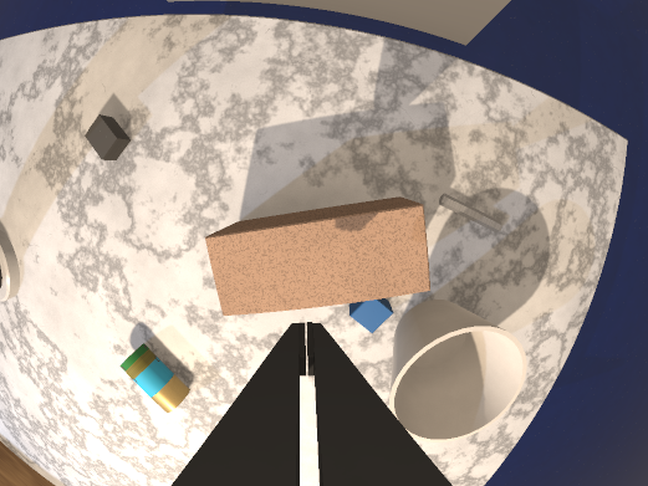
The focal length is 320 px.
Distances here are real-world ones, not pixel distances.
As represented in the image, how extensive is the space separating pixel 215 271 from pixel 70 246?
0.200 meters

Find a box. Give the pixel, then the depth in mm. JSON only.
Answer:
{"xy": [321, 257], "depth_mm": 167}

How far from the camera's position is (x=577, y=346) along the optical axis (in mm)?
899

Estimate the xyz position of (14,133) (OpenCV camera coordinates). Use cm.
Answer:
(-34.5, -11.7, 22.2)

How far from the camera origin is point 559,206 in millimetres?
217

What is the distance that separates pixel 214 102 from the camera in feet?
0.698

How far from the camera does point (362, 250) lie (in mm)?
165

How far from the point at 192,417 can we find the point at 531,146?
395mm

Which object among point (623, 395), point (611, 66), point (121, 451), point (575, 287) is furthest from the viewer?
point (623, 395)

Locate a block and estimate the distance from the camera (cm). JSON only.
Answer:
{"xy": [371, 312], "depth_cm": 21.7}

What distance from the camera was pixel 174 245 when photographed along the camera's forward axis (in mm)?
237

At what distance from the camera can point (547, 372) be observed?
249 mm

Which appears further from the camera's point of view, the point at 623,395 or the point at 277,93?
the point at 623,395

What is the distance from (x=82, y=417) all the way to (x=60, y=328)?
140mm

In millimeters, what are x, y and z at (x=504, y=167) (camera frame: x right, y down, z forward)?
(138, -56, 213)

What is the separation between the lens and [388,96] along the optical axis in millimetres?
207

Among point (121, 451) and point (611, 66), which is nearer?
point (121, 451)

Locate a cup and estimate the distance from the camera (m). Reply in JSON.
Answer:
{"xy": [452, 372], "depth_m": 0.231}

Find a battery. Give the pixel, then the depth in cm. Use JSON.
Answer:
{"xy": [156, 378], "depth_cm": 23.5}

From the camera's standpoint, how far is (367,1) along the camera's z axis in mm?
636

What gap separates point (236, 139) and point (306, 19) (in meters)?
0.745
